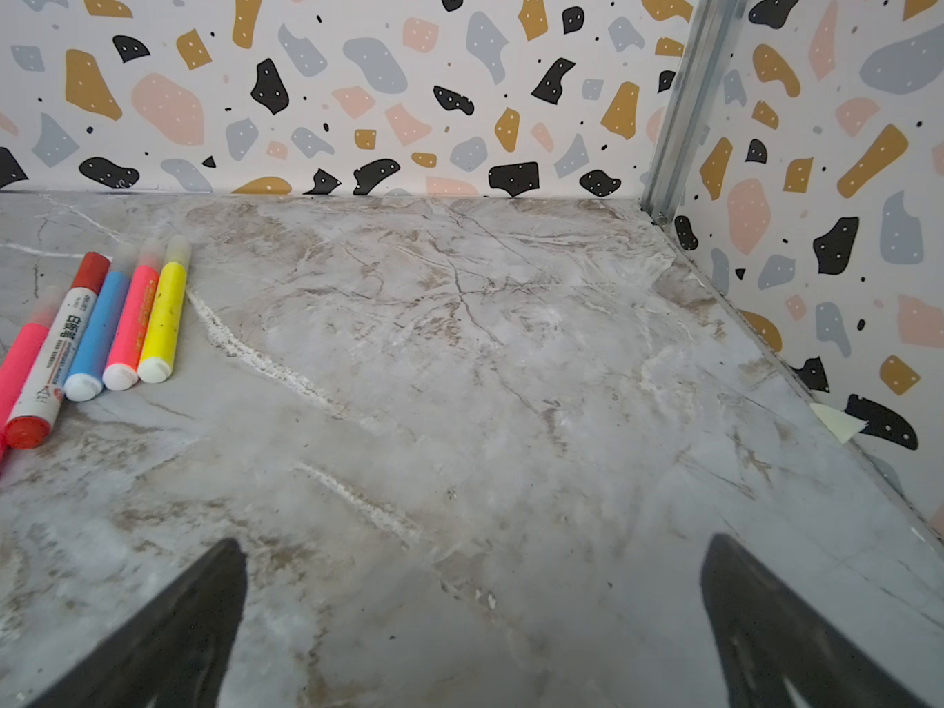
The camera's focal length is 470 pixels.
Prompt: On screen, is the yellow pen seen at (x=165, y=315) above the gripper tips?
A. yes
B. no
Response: A

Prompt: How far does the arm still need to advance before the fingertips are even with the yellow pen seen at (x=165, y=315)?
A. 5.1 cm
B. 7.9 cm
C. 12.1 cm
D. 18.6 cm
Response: D

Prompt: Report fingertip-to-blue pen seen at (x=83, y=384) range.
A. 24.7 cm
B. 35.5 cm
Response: A

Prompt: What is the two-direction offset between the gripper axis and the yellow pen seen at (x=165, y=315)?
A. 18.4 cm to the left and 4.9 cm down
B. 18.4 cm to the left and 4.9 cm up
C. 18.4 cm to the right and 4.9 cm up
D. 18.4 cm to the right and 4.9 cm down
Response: A

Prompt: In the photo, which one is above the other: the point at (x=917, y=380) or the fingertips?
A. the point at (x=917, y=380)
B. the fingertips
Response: A

